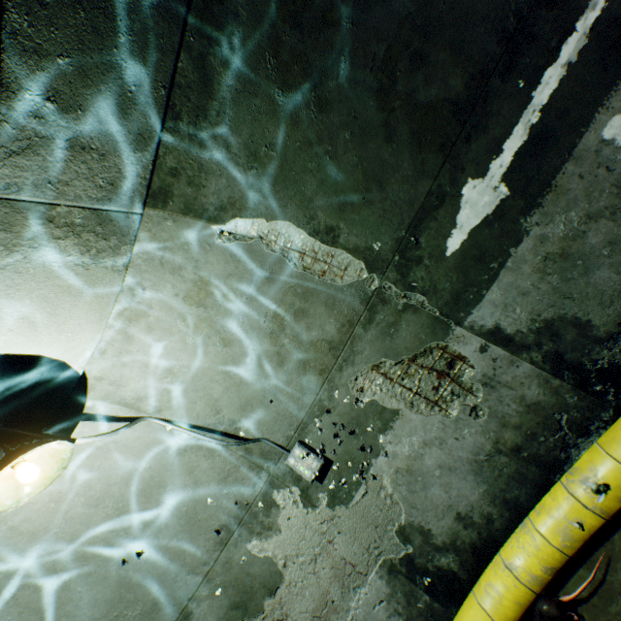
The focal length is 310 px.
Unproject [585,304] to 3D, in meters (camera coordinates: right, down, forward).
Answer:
(2.50, -0.06, 2.82)

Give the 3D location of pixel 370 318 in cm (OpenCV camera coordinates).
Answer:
(68, 9, 352)

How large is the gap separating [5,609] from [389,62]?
5.71m

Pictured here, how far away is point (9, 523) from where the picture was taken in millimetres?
2607

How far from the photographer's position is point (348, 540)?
11.9 ft

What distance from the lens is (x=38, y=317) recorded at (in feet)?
6.48

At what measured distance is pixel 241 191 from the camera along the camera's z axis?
2.75 metres

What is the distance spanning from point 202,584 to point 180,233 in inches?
150

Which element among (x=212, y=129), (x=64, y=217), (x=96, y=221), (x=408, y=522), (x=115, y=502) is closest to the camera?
(x=64, y=217)

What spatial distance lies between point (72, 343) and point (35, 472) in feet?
2.76

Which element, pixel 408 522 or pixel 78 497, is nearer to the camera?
pixel 78 497

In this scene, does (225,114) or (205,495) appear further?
(205,495)

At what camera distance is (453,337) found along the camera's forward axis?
329 cm

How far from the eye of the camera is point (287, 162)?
9.19 feet

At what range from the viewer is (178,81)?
6.75 feet

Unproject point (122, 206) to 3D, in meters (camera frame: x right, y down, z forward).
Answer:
(-1.25, -0.70, 2.07)

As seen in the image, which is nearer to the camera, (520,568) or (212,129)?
(212,129)

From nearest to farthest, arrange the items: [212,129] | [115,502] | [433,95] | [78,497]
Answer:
[212,129] → [433,95] → [78,497] → [115,502]

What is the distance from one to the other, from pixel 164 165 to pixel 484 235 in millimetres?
2869

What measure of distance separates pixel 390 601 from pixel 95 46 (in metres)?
5.27

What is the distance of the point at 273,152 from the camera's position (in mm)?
2707

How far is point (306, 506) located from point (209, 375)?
1.99 metres

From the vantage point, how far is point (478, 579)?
3.15 m
